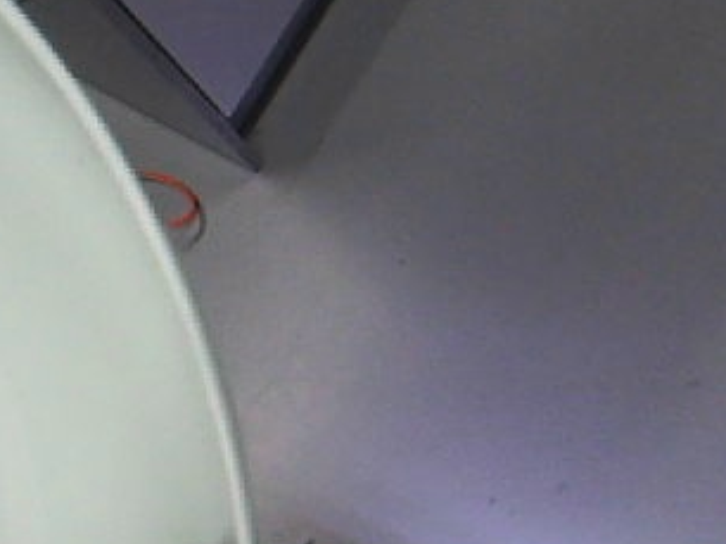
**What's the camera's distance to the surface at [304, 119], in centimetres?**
That's 135.0 centimetres.

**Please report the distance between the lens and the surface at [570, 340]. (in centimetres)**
The depth is 115.6 centimetres.

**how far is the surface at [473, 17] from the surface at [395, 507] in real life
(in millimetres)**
They're about 551 millimetres apart.

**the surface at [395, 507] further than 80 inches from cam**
no

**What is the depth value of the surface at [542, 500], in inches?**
Maybe 43.5 inches.

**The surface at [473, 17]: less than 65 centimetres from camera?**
no

